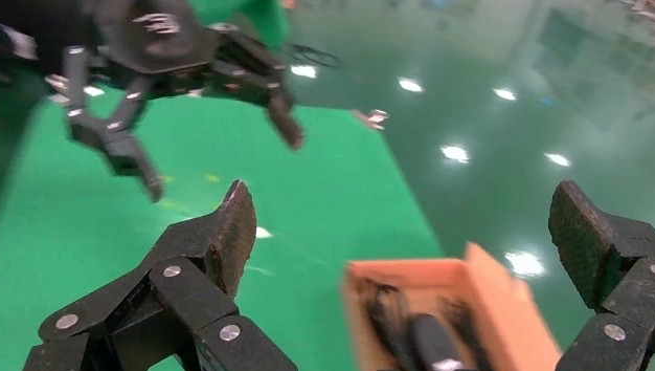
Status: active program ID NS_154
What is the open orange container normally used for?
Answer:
It is a box, normally used for holding or storing things.
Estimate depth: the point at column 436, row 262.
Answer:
0.633 m, roughly.
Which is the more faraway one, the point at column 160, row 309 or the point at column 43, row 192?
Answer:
The point at column 43, row 192 is further.
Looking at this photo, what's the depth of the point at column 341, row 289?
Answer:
About 0.620 m.
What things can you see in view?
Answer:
I can see an open orange box holding dark items and a cable, a green surface, a shiny green floor, my gripper's fingers and another black gripper.
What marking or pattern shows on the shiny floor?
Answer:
The floor shows bright white spots that look like reflections of lights.
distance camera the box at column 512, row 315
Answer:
Somewhere near 0.633 m.
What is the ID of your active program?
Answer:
The active program ID is NS_154.
